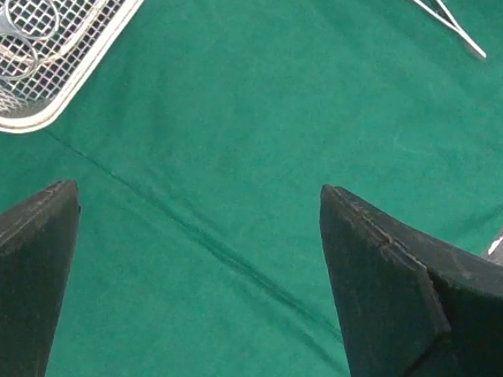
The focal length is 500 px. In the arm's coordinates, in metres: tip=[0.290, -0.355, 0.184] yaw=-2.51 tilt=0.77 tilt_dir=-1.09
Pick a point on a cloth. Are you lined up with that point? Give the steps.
Cloth: pixel (282, 84)
Going straight down, the gripper lands at: (164, 132)
Error right in the picture ~ 0.075 m
Error up in the picture ~ 0.029 m
Picture right, in the arm's axes = (cos(yaw), sin(yaw)) = (cos(-2.51), sin(-2.51)) = (-0.807, -0.590)
Picture up, in the arm's axes = (-sin(yaw), cos(yaw)) = (0.590, -0.807)
Move = error right * picture right + error up * picture up = 0.075 * (-0.807, -0.590) + 0.029 * (0.590, -0.807) = (-0.043, -0.068) m
New position = tip + move = (0.290, -0.355) + (-0.043, -0.068) = (0.247, -0.423) m
Length of the move = sqrt((-0.043)**2 + (-0.068)**2) = 0.080 m
Lined up (within 0.02 m)? 0.080 >= 0.02, so no
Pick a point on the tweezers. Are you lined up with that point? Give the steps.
Tweezers: pixel (448, 21)
Going straight down, the gripper lands at: (164, 132)
Error right in the picture ~ 0.185 m
Error up in the picture ~ 0.070 m
Picture right, in the arm's axes = (cos(yaw), sin(yaw)) = (cos(-2.51), sin(-2.51)) = (-0.807, -0.590)
Picture up, in the arm's axes = (-sin(yaw), cos(yaw)) = (0.590, -0.807)
Move = error right * picture right + error up * picture up = 0.185 * (-0.807, -0.590) + 0.070 * (0.590, -0.807) = (-0.108, -0.166) m
New position = tip + move = (0.290, -0.355) + (-0.108, -0.166) = (0.182, -0.521) m
Length of the move = sqrt((-0.108)**2 + (-0.166)**2) = 0.198 m
Lined up (within 0.02 m)? 0.198 >= 0.02, so no
